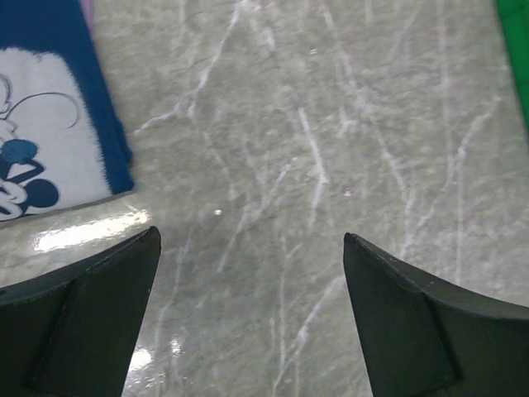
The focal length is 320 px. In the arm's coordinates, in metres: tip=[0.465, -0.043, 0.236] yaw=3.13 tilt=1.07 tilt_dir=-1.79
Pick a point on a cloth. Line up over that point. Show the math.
Cloth: at (64, 152)
Going straight down, the gripper lands at: (189, 244)
Error right in the image ~ -0.117 m
Error up in the image ~ 0.076 m
Image right, in the arm's axes = (cos(yaw), sin(yaw)) = (cos(3.13), sin(3.13)) = (-1.000, 0.012)
Image up, in the arm's axes = (-sin(yaw), cos(yaw)) = (-0.012, -1.000)
Move = error right * image right + error up * image up = -0.117 * (-1.000, 0.012) + 0.076 * (-0.012, -1.000) = (0.116, -0.077) m
Goal = tip + move = (0.465, -0.043) + (0.116, -0.077) = (0.581, -0.120) m
Length of the move = sqrt(0.116**2 + (-0.077)**2) = 0.139 m
Lined up to begin with (within 0.02 m)? 0.139 >= 0.02, so no
